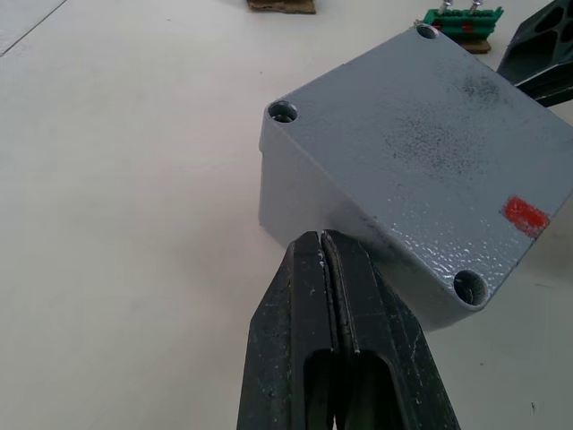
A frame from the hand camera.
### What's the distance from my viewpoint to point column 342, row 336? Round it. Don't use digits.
Six centimetres

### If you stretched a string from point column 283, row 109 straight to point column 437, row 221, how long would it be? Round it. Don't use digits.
Five centimetres

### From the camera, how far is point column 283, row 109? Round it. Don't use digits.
Nine centimetres

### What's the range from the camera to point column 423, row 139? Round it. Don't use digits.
Ten centimetres

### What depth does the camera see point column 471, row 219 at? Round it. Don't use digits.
Nine centimetres

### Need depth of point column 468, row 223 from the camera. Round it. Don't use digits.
Nine centimetres

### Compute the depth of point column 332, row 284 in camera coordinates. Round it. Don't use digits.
Eight centimetres

